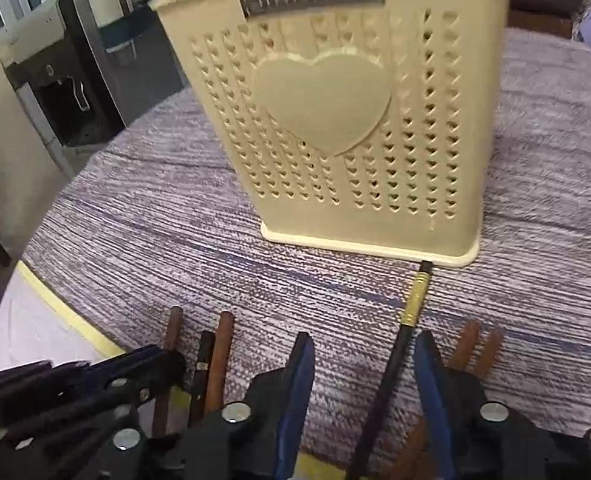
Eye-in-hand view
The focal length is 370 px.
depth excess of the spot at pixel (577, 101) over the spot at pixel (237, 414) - 170 mm
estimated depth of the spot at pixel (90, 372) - 145 mm
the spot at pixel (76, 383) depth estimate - 140 mm
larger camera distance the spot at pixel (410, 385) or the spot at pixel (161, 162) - The spot at pixel (161, 162)
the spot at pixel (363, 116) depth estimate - 136 mm
